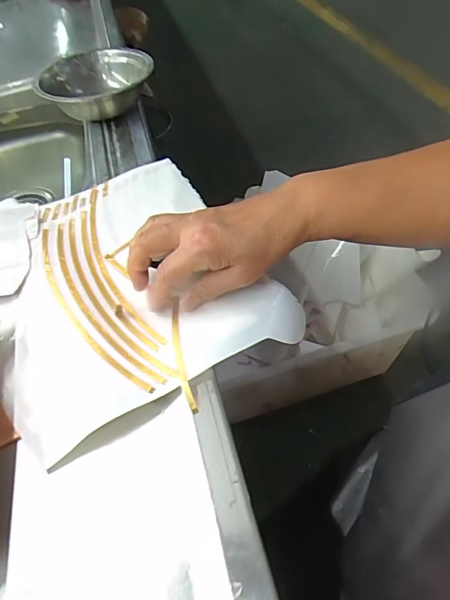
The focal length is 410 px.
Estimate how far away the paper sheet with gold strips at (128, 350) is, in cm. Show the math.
Edge pixels: (14, 426), (285, 287)
Real size ≈ 28.7 cm
Size in pixels = sqrt((285 - 14)^2 + (426 - 287)^2) = 305 px
Distance = focal length * real size / size in pixels = 410 * 28.7 / 305 = 38.6 cm
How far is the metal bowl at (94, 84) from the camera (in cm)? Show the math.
Edge pixels: (34, 82), (150, 75)
Real size ≈ 17.2 cm
Size in pixels = sqrt((150 - 34)^2 + (82 - 75)^2) = 116 px
Distance = focal length * real size / size in pixels = 410 * 17.2 / 116 = 60.8 cm
